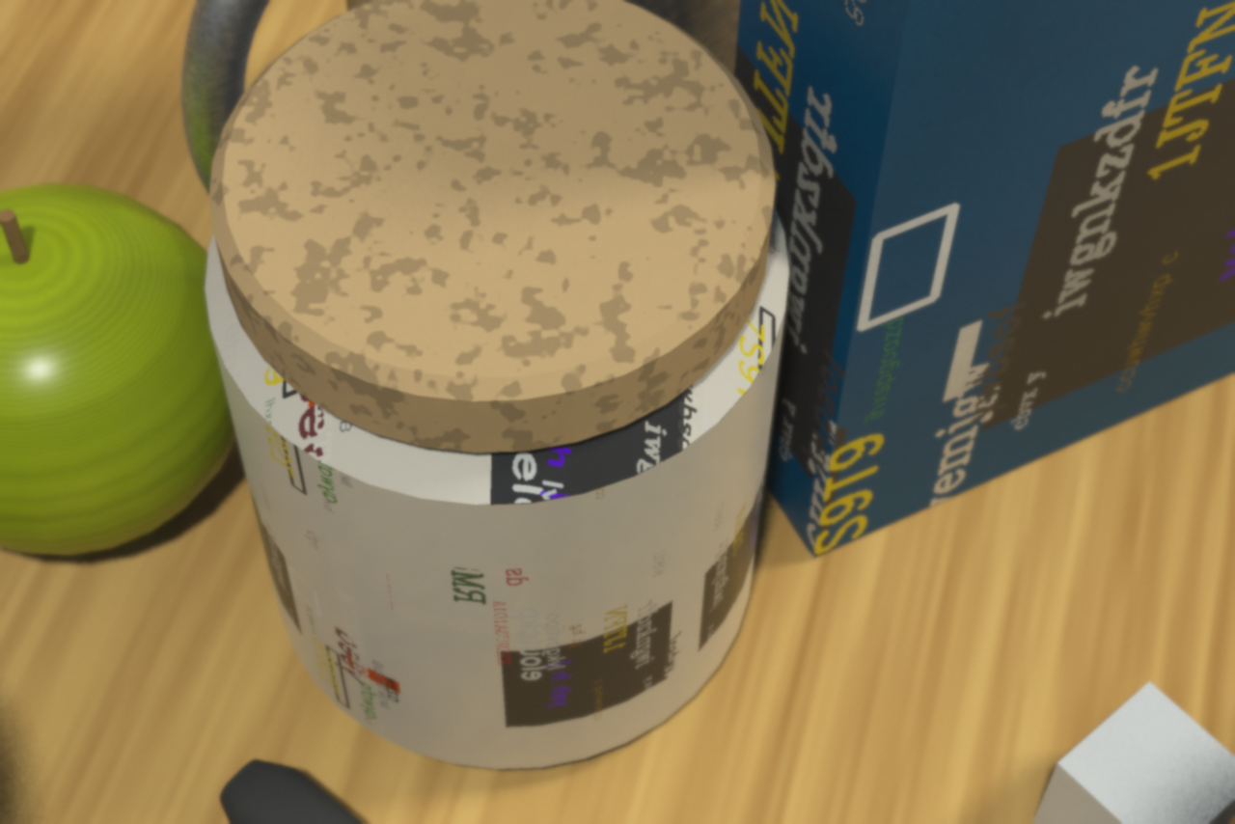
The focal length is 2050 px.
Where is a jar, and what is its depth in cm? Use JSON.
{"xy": [501, 364], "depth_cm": 25.0}
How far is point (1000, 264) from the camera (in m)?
0.307
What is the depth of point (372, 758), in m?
0.331
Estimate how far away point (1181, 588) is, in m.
0.352
